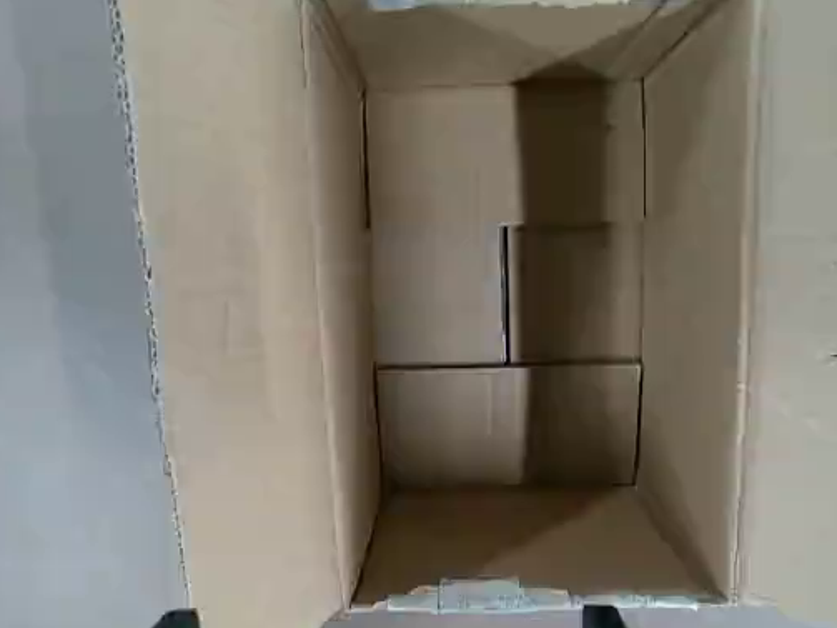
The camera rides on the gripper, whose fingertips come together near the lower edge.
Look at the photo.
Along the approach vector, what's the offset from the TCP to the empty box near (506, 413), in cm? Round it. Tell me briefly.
40 cm ahead.
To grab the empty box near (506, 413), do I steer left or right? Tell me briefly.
Right, that's it.
